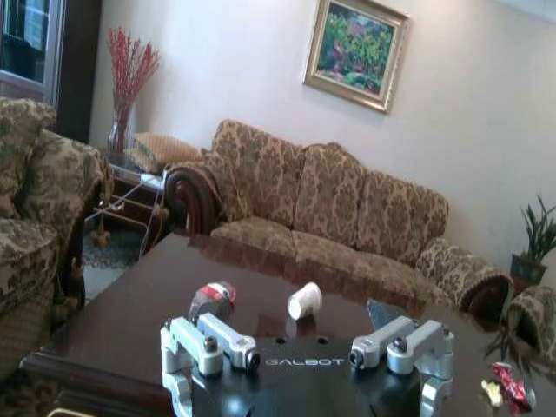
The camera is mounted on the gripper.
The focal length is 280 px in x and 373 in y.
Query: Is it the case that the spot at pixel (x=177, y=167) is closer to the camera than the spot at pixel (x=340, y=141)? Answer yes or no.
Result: yes
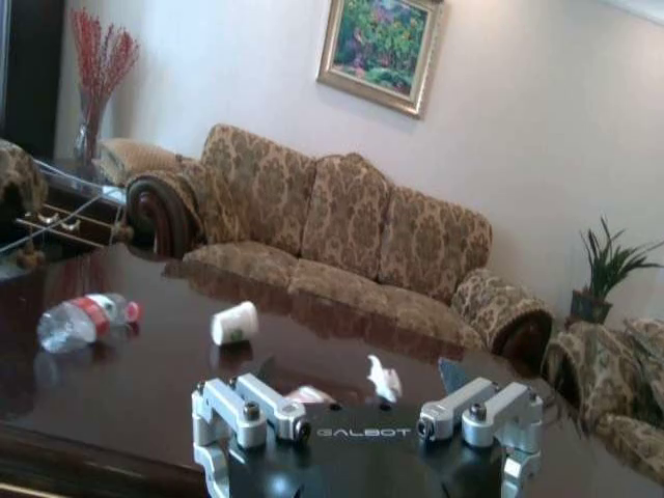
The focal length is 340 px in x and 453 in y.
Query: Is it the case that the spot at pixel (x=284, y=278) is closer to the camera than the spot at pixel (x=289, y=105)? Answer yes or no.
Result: yes
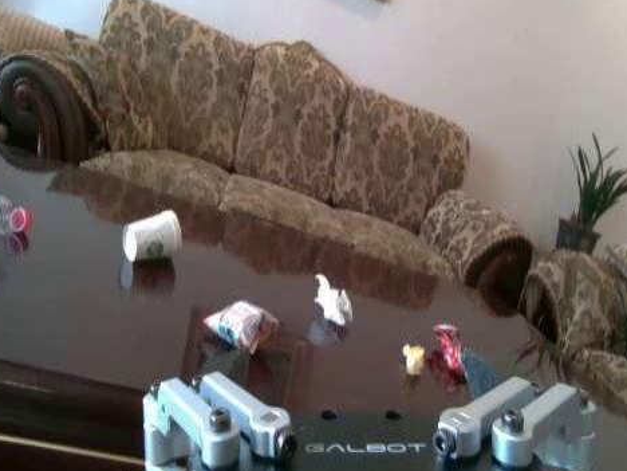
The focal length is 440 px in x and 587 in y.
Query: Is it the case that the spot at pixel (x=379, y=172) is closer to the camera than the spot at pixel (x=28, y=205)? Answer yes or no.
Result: no
